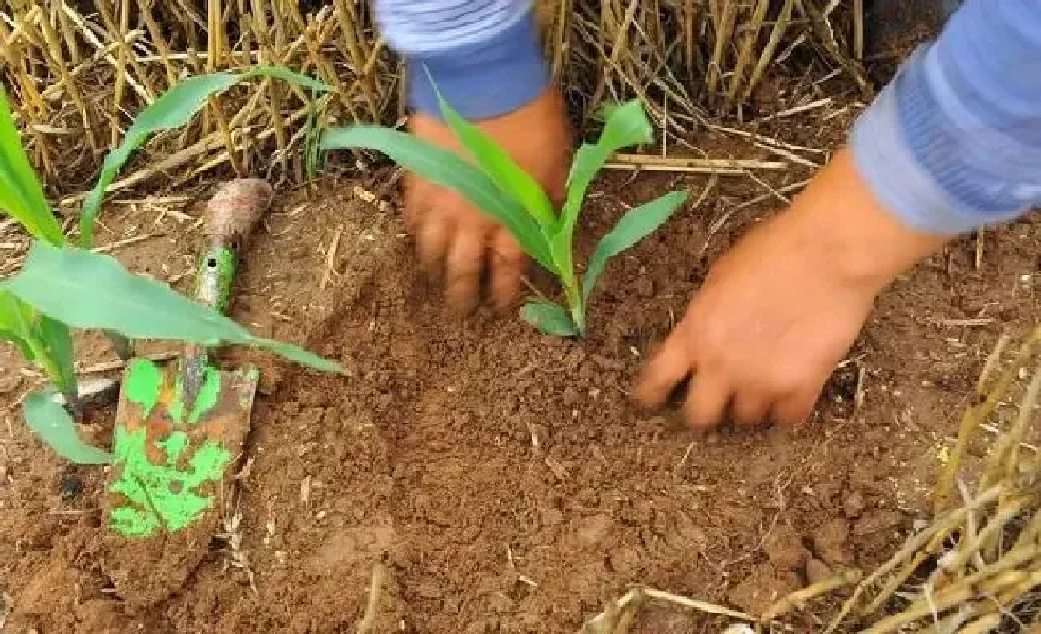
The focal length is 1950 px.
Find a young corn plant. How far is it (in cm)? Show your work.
Pixel: (529, 200)
Edges: (327, 130), (635, 242)
Size in the image = √((635 - 327)² + (242 - 130)²) = 328 px
Actual size ≈ 19.8 cm
Distance from the camera = focal length · actual size / size in the image = 1950 · 19.8 / 328 = 117.7 cm
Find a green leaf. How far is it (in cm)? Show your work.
Pixel: (173, 120)
Edges: (80, 213), (279, 66)
Size in the image = √((279 - 80)² + (213 - 66)²) = 247 px
Actual size ≈ 15.1 cm
Distance from the camera = focal length · actual size / size in the image = 1950 · 15.1 / 247 = 119.2 cm
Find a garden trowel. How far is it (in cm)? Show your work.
Pixel: (181, 429)
Edges: (136, 602), (242, 180)
Size in the image = √((242 - 136)² + (602 - 180)²) = 435 px
Actual size ≈ 28.1 cm
Distance from the camera = focal length · actual size / size in the image = 1950 · 28.1 / 435 = 126.0 cm
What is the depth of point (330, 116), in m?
1.43
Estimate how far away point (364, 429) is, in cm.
126.9
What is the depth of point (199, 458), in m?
1.25
